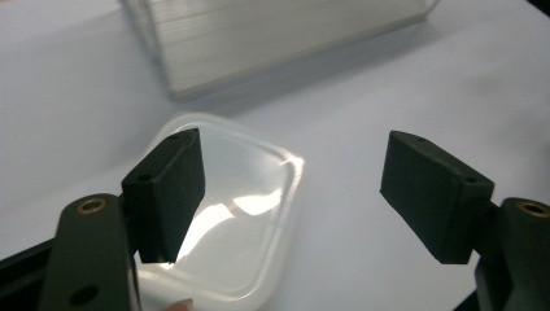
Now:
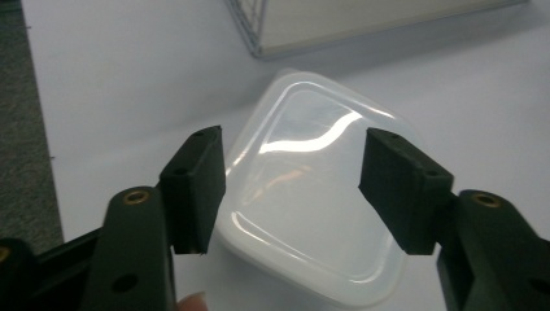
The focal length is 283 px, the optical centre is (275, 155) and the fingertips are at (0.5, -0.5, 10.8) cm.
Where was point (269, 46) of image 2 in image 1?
[181, 89]
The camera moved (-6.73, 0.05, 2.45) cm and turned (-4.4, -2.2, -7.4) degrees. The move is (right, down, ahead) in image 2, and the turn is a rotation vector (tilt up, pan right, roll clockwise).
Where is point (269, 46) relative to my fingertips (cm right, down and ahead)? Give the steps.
Same point in image 1: (181, 89)
Lens distortion: small
With the camera's turn undone = (181, 89) rotated by (4.4, 2.2, 7.4) degrees = (202, 55)
Shift in x = 202 − 269 = -67 px
Pixels from centre = 202 − 275 = -73 px
Depth = (focal length × move right − pixels from centre × move ahead) / shift = (283 × (-6.73) − (-73) × 2.45) / (-67) = (-1904.59 − (-178.85)) / (-67) = -1725.74 / (-67) = 25.8 cm
Right of the camera = (x − centre x) × depth / focal length = (269 − 275) × 25.8 / 283 = -0.5 cm
Down from the camera = (y − centre y) × depth / focal length = (46 − 155) × 25.8 / 283 = -9.9 cm
From the fingertips = (right, down, depth) − fingertips = (-0.5, -9.9, 25.8) − (0.5, -0.5, 10.8) = (-1.0, -9.4, 15.0) cm
Between the fingers? no
